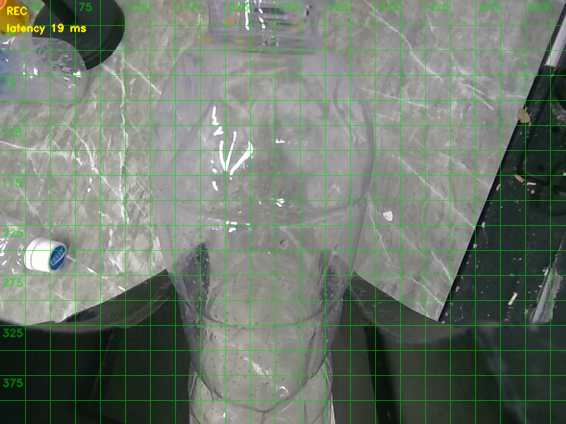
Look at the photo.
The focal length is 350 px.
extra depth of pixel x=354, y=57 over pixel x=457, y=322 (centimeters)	7
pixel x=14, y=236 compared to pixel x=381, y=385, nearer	pixel x=381, y=385
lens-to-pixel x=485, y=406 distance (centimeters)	3
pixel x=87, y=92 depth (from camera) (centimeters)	39
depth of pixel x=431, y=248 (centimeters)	30
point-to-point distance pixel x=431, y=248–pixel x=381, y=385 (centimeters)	27
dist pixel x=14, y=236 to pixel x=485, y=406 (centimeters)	44
